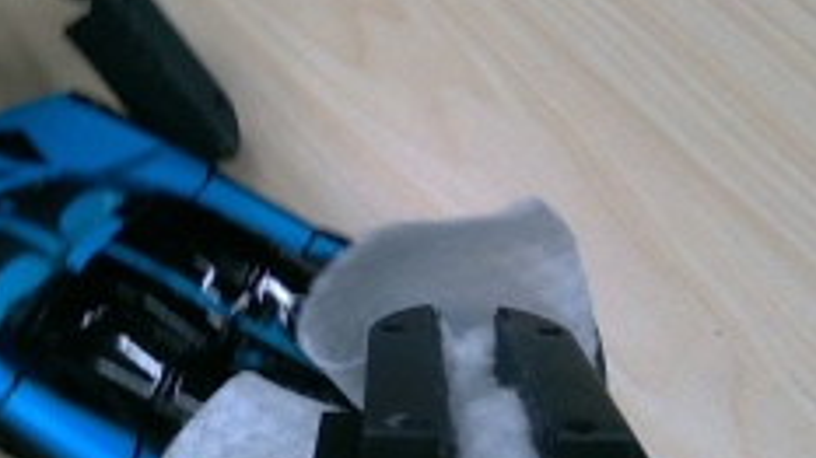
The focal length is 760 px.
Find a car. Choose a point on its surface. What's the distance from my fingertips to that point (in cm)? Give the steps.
Where the fingertips would meet: at (447, 373), depth ≈ 11.2 cm
Car: at (75, 274), depth ≈ 13.3 cm
Forward = object depth - fingertip depth = 13.3 - 11.2 = 2.1 cm
Right of the fingertips ≈ -6.4 cm
Down from the fingertips ≈ -1.6 cm
Straight-line distance = sqrt(forward^2 + right^2 + down^2) = sqrt(2.1^2 + (-6.4)^2 + (-1.6)^2) = 6.9 cm
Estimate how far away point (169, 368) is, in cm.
12.5
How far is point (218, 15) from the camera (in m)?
0.208
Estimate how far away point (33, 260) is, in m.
0.134
